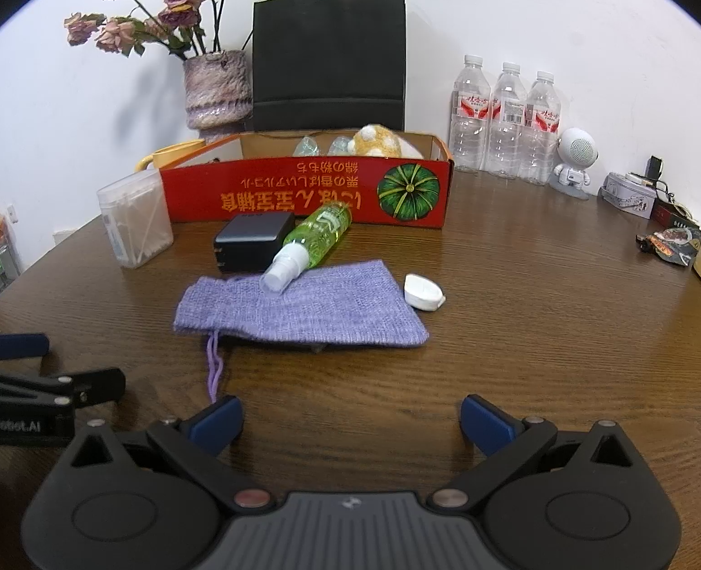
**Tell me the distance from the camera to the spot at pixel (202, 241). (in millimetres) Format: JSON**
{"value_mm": 315}

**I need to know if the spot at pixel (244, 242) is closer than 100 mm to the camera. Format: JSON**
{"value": false}

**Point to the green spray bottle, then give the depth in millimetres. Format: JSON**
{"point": [316, 237], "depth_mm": 248}

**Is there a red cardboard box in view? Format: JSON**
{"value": true}

